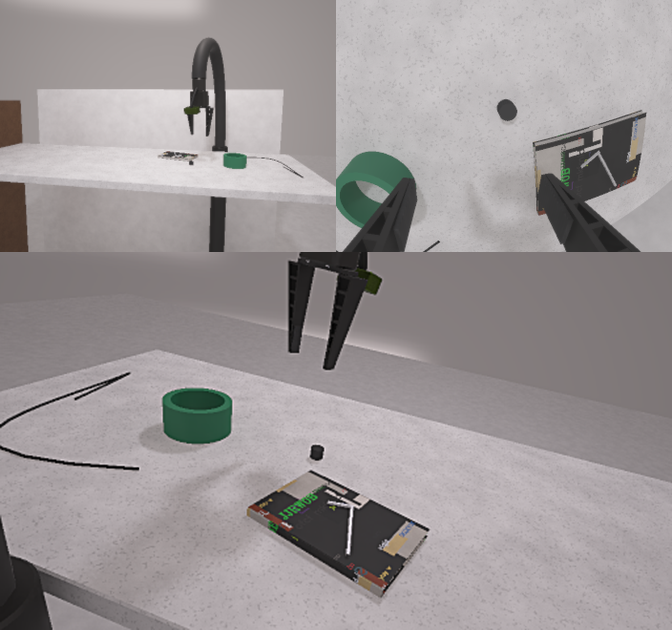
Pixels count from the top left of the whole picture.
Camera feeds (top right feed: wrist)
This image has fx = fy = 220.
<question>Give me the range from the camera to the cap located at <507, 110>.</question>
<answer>9.0 inches</answer>
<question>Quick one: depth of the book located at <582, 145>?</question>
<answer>10.7 inches</answer>
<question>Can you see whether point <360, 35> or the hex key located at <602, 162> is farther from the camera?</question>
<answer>the hex key located at <602, 162></answer>
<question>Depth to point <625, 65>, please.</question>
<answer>10.0 inches</answer>
